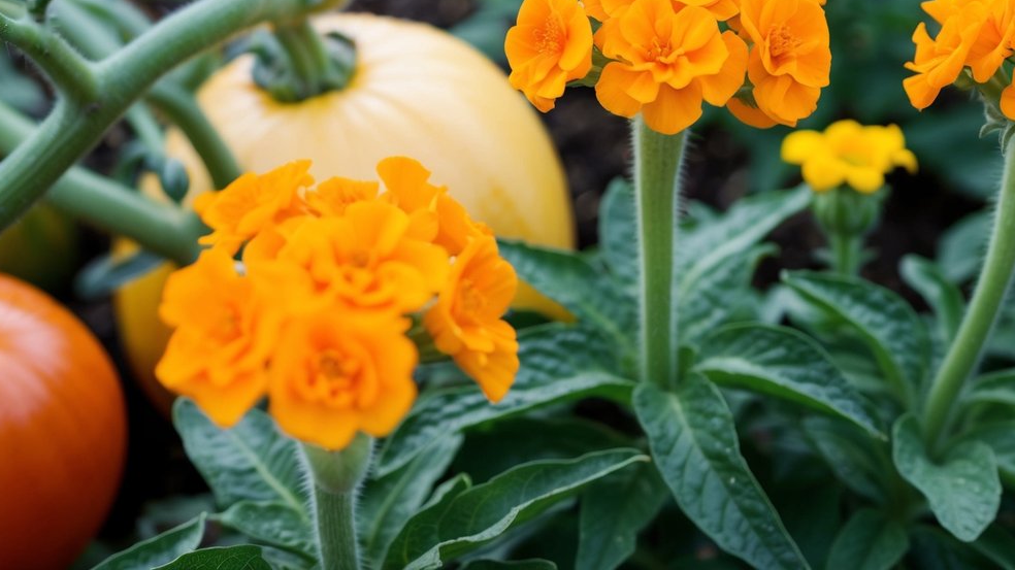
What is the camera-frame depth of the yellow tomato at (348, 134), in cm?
91.8
